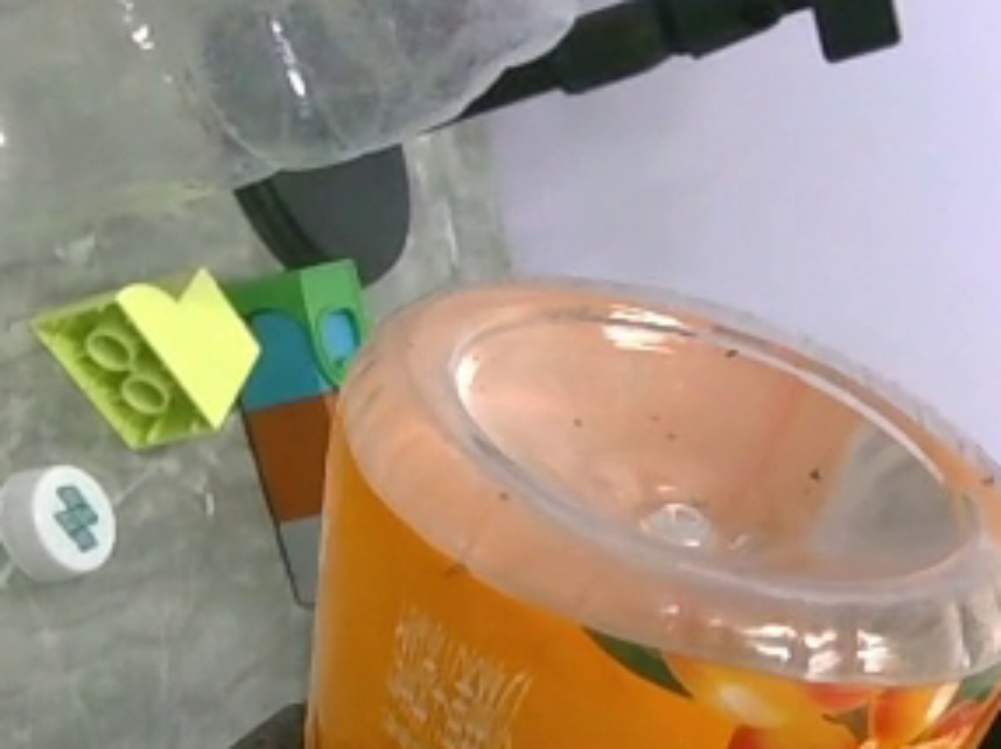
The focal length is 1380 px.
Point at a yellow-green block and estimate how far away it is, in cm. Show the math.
Location: (166, 351)
Endpoints: (80, 387), (250, 333)
Span in the image = √((250 − 80)² + (387 − 333)²) = 178 px
Real span ≈ 5.0 cm
Distance from the camera = focal length × real span ÷ span in the image = 1380 × 5.0 ÷ 178 = 38.8 cm
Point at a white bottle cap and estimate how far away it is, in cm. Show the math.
Location: (57, 516)
Endpoints: (56, 467), (56, 579)
Span in the image = 579 − 467 = 112 px
Real span ≈ 2.9 cm
Distance from the camera = focal length × real span ÷ span in the image = 1380 × 2.9 ÷ 112 = 35.7 cm
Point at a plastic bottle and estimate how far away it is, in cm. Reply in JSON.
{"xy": [299, 1], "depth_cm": 28.0}
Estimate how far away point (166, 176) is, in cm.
32.2
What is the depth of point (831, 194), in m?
0.66
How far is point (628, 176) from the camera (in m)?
0.70
